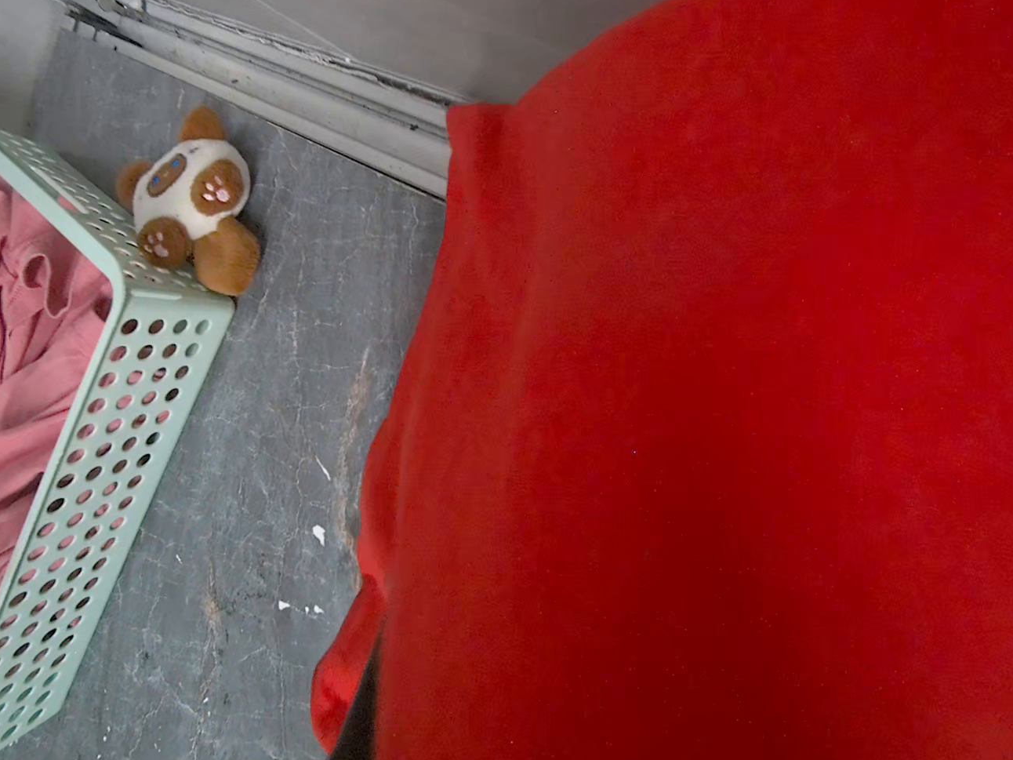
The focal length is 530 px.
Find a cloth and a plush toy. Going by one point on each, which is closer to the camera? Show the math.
Cloth: at (9, 292), depth ≈ 34.6 cm
Plush toy: at (186, 194), depth ≈ 29.7 cm
Depths: 29.7 < 34.6
Answer: plush toy
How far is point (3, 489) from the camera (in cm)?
27.6
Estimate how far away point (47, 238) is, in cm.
32.8
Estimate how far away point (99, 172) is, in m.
0.390
